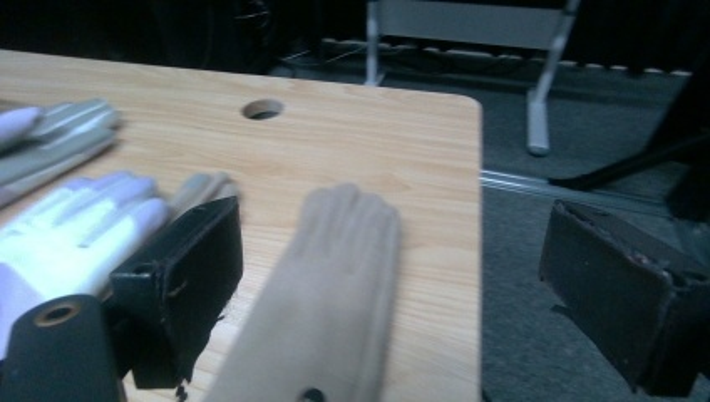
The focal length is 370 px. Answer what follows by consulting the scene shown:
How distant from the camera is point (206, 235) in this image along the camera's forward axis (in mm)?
74

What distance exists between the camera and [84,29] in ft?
4.047

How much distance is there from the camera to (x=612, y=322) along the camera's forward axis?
0.070m

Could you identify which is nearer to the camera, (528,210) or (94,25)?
(528,210)

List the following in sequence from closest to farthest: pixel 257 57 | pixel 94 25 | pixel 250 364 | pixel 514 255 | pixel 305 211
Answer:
pixel 250 364, pixel 305 211, pixel 514 255, pixel 94 25, pixel 257 57

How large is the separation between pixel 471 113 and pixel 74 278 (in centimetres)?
39.3

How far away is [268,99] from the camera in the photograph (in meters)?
0.451

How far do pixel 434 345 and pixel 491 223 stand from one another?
95.7 centimetres

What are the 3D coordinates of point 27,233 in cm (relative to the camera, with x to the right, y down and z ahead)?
(-20.8, 2.1, 23.0)

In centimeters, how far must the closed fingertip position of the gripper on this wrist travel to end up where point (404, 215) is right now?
19.3

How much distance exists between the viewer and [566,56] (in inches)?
72.70

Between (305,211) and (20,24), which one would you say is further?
(20,24)

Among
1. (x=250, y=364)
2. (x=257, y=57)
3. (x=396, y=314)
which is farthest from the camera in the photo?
(x=257, y=57)

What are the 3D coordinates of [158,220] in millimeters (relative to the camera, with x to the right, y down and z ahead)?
(-139, 14, 257)

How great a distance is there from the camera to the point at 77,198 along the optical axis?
0.848ft

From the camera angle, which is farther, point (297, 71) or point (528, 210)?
point (297, 71)

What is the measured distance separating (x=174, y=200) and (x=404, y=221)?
0.188 meters

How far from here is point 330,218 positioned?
0.278 m

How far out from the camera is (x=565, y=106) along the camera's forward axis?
1.621m

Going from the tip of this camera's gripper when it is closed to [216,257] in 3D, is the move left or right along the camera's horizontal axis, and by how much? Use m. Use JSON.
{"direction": "left", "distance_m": 0.038}

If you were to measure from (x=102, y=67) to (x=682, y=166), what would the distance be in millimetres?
1693

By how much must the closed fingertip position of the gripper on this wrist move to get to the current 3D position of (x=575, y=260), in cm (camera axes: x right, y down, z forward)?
(3.9, 0.7, -3.3)

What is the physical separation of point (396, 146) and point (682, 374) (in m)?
0.323

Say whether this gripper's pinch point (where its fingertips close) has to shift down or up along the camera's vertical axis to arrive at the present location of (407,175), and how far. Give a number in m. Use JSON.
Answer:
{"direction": "up", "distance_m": 0.030}

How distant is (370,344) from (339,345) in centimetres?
1.9

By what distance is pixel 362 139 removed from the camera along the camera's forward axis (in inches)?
15.08

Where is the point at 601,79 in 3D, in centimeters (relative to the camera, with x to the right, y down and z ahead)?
(125.1, -61.2, 182.4)
